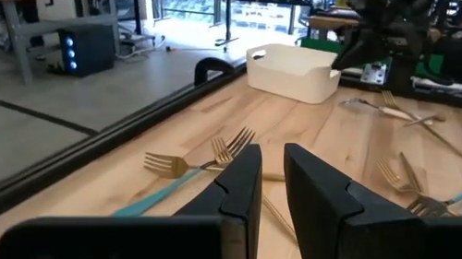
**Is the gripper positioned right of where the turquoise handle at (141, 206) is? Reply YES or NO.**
YES.

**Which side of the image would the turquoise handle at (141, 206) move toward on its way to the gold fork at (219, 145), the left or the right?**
right

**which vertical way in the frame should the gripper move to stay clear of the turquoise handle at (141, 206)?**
up

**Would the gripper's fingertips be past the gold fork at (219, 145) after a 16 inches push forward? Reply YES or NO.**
YES.

